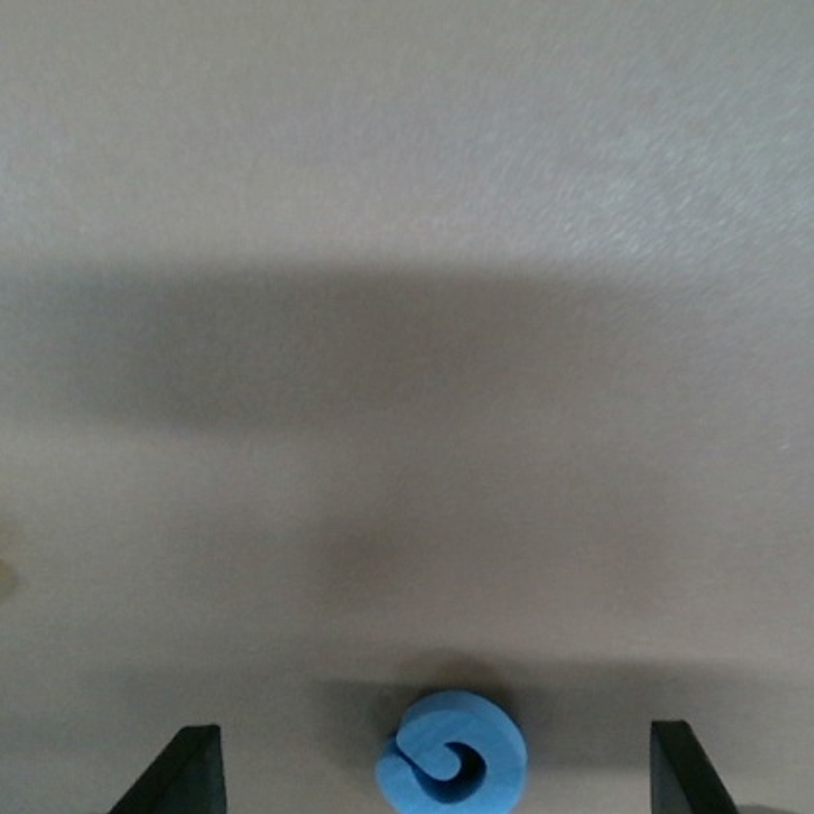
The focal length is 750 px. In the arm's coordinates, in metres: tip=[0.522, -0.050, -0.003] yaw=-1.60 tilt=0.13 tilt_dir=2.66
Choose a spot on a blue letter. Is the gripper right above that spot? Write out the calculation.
Blue letter: at (453, 764)
Where the gripper would land: (436, 739)
Offset right in the image ≈ 0.004 m
Offset up in the image ≈ -0.004 m
Image right, in the arm's axes = (cos(yaw), sin(yaw)) = (cos(-1.60), sin(-1.60)) = (-0.029, -1.000)
Image up, in the arm's axes = (-sin(yaw), cos(yaw)) = (1.000, -0.029)
Move = offset right * image right + offset up * image up = 0.004 * (-0.029, -1.000) + (-0.004) * (1.000, -0.029) = (-0.004, -0.004) m
Goal = tip + move = (0.522, -0.050) + (-0.004, -0.004) = (0.518, -0.054) m
Distance to move = sqrt((-0.004)^2 + (-0.004)^2) = 0.006 m
Lined up (within 0.02 m)? 0.006 < 0.02, so yes
